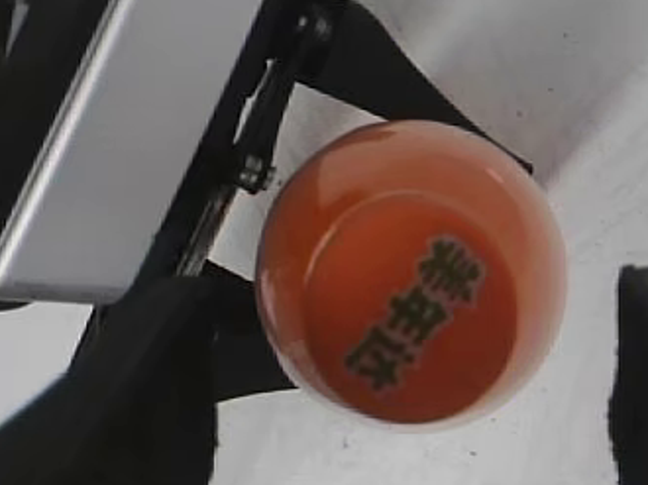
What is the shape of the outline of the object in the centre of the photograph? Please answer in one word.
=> Round
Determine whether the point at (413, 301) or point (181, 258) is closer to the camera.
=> point at (413, 301)
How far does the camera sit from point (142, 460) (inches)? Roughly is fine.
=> 4
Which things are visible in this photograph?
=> An orange-red cup-like object bearing dark characters, a silver and black mechanical device, and a pale surface are visible.
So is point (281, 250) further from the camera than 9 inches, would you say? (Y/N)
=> N.
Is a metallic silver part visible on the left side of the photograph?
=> Yes, a metallic silver part is visible on the left side.
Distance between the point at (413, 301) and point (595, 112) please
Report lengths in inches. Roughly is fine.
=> 9
